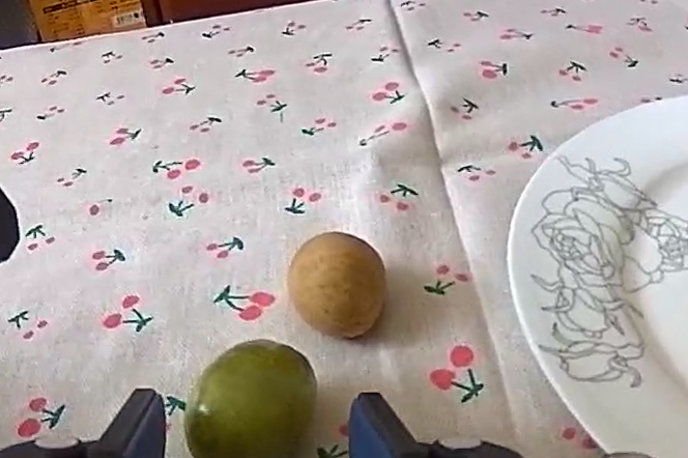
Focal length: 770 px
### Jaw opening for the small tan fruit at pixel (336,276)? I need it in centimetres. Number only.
2.5

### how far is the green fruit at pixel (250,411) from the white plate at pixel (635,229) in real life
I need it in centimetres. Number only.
13.0

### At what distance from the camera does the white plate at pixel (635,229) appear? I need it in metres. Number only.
0.210

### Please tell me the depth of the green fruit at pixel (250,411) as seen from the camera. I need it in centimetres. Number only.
16.2

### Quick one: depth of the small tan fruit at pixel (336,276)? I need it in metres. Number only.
0.196

